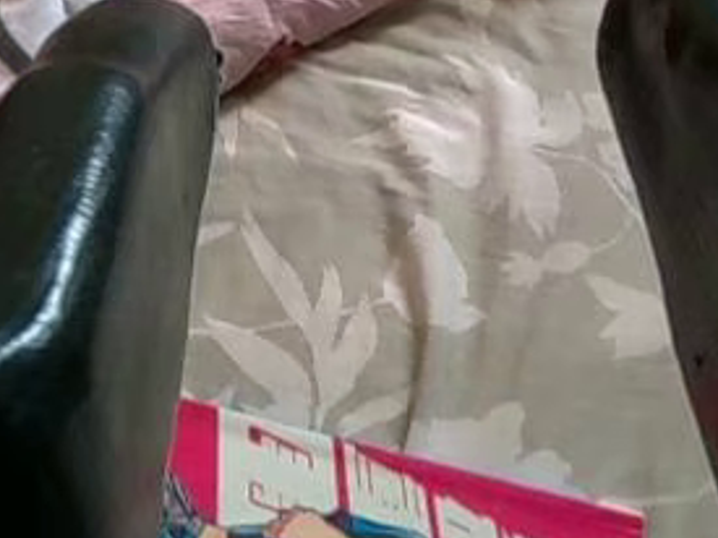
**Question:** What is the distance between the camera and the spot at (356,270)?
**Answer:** 441 mm

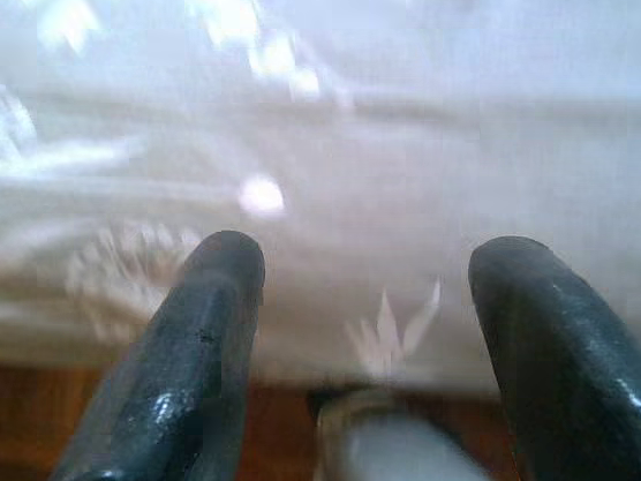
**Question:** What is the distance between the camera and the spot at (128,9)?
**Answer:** 231 mm

